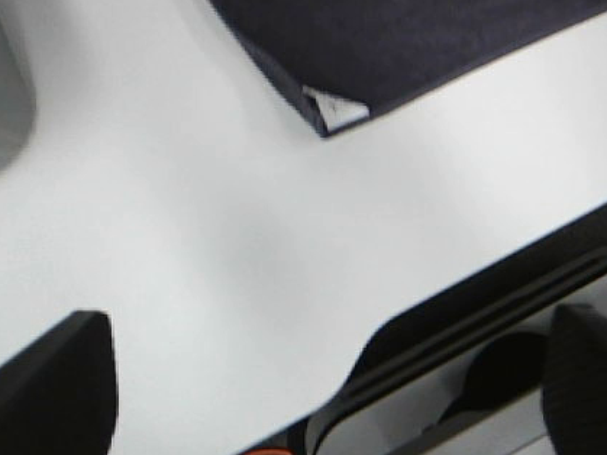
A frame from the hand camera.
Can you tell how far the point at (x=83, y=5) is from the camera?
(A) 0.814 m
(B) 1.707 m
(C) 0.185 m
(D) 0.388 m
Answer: (D)
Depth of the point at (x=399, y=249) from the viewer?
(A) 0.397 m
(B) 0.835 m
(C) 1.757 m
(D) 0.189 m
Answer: (A)
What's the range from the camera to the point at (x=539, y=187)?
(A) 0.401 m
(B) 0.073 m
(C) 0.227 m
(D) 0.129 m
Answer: (A)
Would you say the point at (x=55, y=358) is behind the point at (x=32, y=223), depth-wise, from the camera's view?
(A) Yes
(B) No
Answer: (B)
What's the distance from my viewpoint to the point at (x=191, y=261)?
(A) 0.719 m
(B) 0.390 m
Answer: (B)
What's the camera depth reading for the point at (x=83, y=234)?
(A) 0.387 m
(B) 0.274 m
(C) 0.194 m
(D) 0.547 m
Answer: (A)
